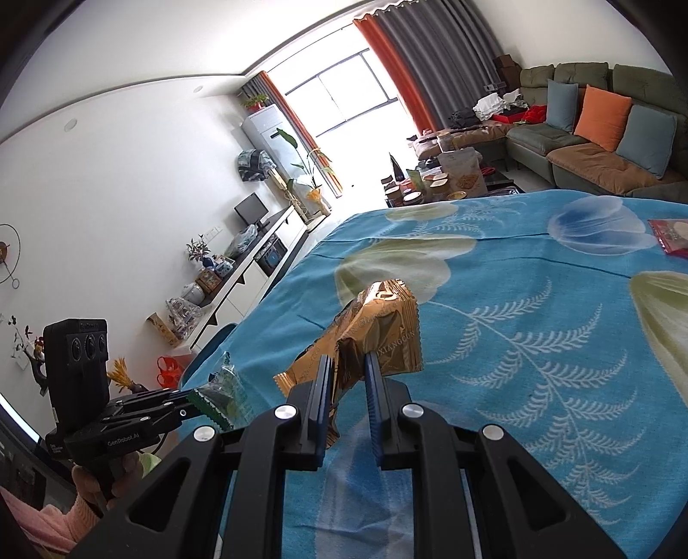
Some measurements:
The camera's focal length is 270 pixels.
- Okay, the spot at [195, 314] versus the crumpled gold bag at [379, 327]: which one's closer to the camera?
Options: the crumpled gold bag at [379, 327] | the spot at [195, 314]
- the crumpled gold bag at [379, 327]
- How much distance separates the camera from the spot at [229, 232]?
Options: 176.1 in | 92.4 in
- 92.4 in
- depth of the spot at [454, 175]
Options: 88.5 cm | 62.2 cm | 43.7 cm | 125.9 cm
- 88.5 cm
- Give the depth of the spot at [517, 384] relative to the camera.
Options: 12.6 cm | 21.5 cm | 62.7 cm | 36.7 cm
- 12.6 cm
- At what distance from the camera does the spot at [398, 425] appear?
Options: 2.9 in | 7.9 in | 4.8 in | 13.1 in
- 2.9 in
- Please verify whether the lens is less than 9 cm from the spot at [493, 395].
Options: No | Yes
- No
